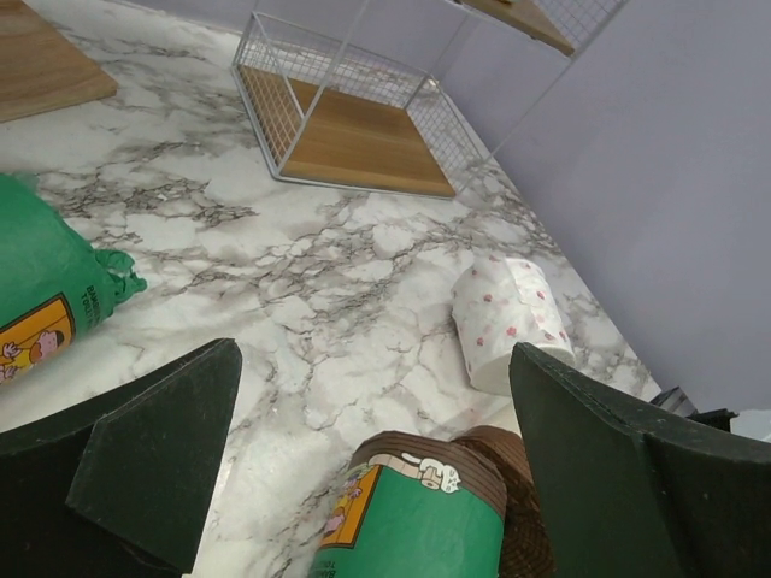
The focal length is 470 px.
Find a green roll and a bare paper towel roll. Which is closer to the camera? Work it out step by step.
Green roll: pixel (418, 511), depth ≈ 28.4 cm
Bare paper towel roll: pixel (504, 306), depth ≈ 48.0 cm
Depths: 28.4 < 48.0
Closer: green roll
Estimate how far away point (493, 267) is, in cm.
50.1
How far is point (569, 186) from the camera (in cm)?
83.6
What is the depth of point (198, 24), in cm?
62.4
